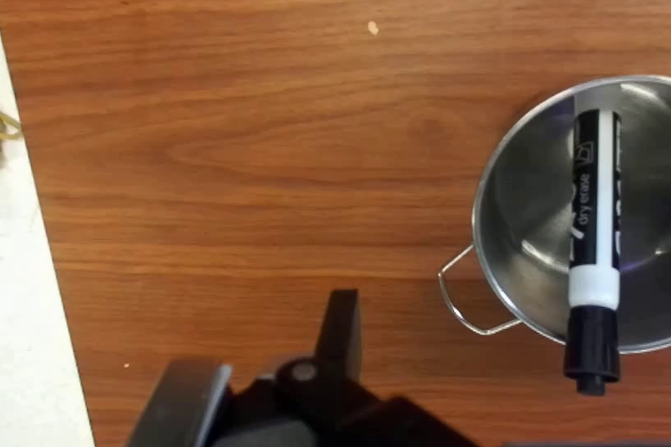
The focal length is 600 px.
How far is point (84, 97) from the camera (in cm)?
30.2
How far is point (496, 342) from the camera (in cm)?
29.8
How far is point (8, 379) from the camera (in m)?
1.406
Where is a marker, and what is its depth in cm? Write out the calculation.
Position in the image: (594, 213)
Edges: (591, 110), (591, 395)
Span in the image = 395 - 110 = 285 px
True span ≈ 10.9 cm
Depth = focal length · true span / span in the image = 600 · 10.9 / 285 = 22.9 cm
